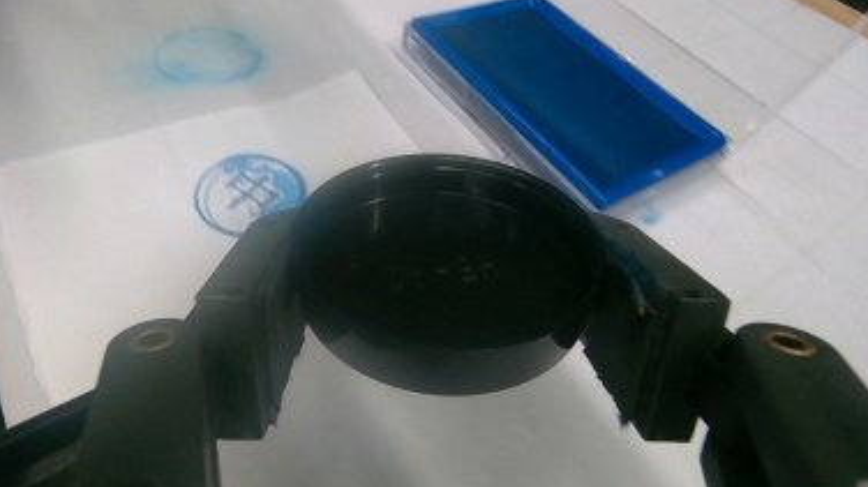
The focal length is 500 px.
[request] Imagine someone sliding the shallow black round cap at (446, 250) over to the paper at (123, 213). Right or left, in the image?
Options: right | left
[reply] left
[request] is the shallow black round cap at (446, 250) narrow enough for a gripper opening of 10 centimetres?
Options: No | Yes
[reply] Yes
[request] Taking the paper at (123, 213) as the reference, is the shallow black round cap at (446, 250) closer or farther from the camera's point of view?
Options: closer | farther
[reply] closer
